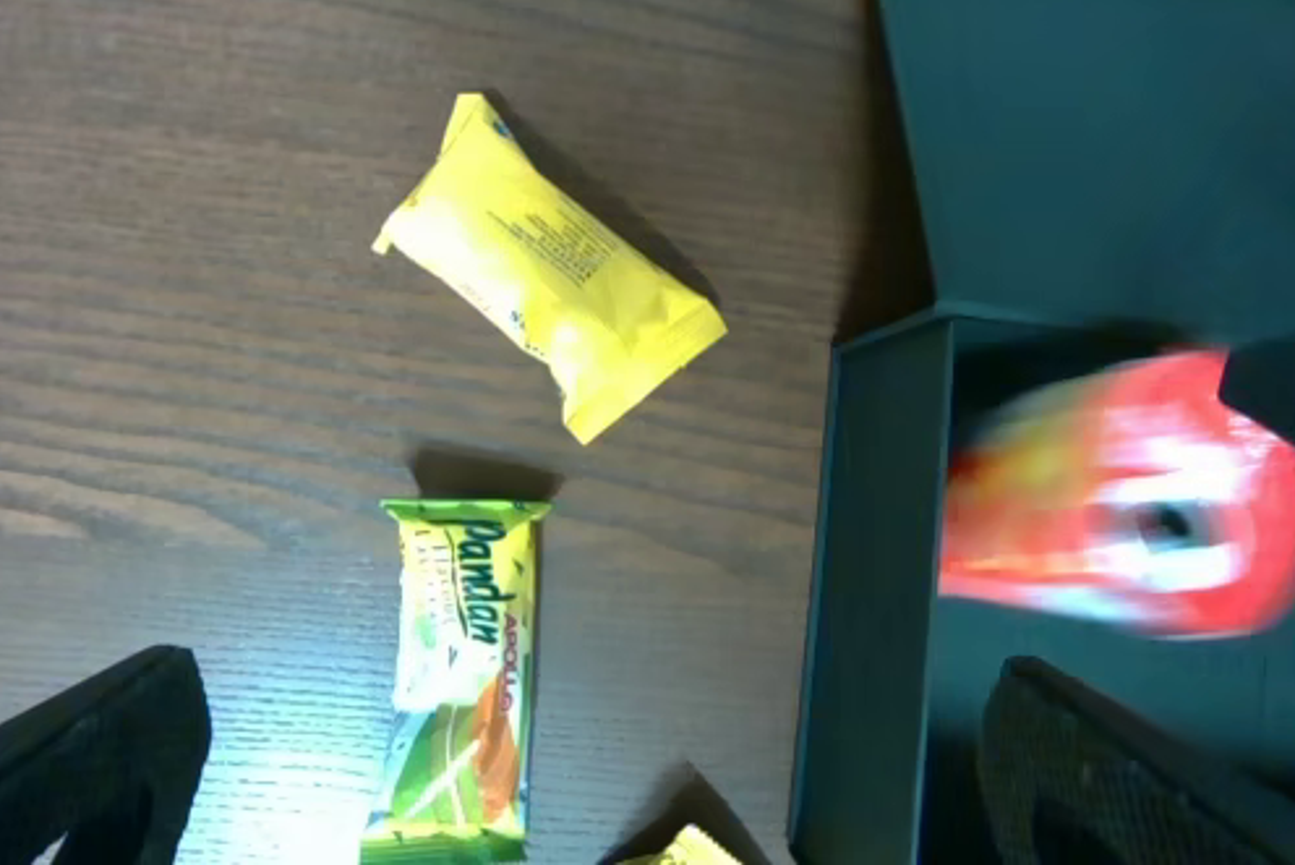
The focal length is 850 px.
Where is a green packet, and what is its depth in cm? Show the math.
Pixel: (452, 808)
Opposite edges: (398, 679), (529, 688)
Size in the image = √((529 − 398)² + (688 − 679)²) = 131 px
Actual size ≈ 4.5 cm
Depth = focal length × actual size ÷ size in the image = 850 × 4.5 ÷ 131 = 29.2 cm
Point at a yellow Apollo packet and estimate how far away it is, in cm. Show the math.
Pixel: (486, 226)
Opposite edges: (430, 173), (656, 383)
Size in the image = √((656 − 430)² + (383 − 173)²) = 309 px
Actual size ≈ 10.2 cm
Depth = focal length × actual size ÷ size in the image = 850 × 10.2 ÷ 309 = 28.1 cm
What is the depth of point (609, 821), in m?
0.30
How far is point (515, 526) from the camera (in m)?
0.28
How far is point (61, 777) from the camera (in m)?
0.07
